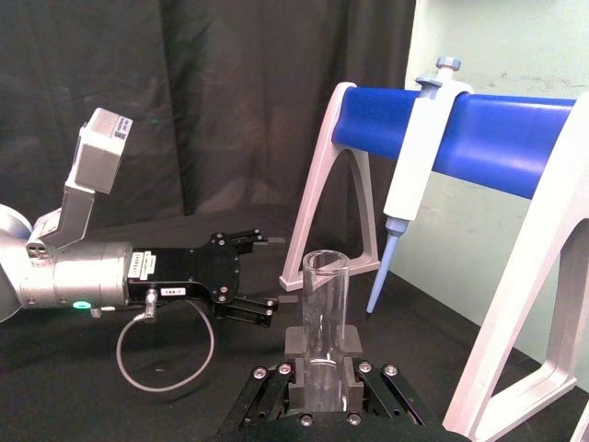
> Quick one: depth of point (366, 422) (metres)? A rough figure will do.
Looks like 0.10 metres.
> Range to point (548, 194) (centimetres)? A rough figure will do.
I'd say 23 centimetres.
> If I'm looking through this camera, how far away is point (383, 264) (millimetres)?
Approximately 342 millimetres.
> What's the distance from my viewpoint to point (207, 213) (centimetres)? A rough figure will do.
Depth: 78 centimetres.
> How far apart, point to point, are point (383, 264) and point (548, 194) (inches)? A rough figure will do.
~6 inches
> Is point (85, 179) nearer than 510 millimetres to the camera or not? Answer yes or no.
Yes.
